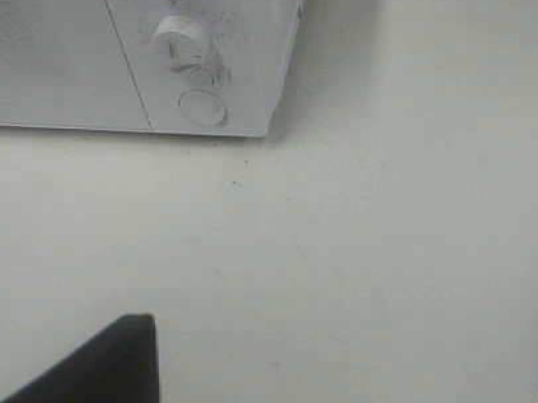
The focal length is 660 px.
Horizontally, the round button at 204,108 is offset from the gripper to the left.
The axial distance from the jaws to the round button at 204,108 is 38.7 centimetres.
